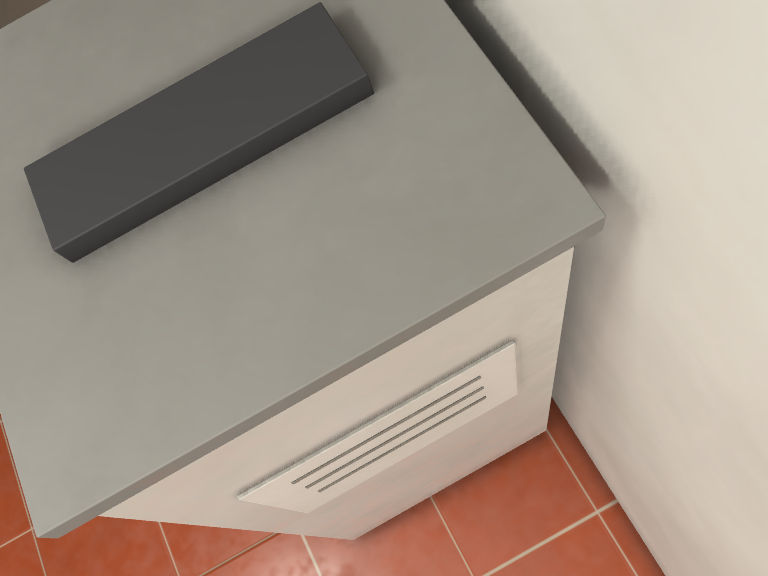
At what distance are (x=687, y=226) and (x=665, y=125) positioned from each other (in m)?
0.090

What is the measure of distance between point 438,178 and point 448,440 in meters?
0.642

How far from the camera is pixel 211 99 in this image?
0.667m

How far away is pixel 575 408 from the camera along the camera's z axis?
1446mm

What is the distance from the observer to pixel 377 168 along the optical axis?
0.645 m

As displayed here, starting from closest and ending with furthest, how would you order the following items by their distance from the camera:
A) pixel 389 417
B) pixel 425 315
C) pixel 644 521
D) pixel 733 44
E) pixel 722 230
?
pixel 733 44 < pixel 722 230 < pixel 425 315 < pixel 389 417 < pixel 644 521

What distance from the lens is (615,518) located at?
1.552m

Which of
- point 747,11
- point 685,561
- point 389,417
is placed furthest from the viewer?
point 685,561

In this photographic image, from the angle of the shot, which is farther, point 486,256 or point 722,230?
point 486,256

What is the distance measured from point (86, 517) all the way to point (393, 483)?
0.727 meters

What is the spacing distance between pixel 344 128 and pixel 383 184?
0.071 meters

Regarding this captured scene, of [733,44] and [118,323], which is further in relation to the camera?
[118,323]

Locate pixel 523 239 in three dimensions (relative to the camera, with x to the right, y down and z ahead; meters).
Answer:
(0.114, -0.040, 0.597)

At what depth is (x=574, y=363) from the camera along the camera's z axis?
1.220m

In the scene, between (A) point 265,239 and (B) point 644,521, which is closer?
(A) point 265,239

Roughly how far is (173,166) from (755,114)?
46.5 cm

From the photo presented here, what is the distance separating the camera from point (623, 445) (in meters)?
1.199

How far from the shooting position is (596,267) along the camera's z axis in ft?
2.689

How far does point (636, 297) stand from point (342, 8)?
41.4cm

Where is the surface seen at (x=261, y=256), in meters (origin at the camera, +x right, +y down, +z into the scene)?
(-0.107, -0.028, 0.636)

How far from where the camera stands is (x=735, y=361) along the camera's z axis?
598 mm

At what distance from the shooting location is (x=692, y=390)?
2.413ft

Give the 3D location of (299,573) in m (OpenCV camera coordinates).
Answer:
(-0.189, 0.640, 1.632)
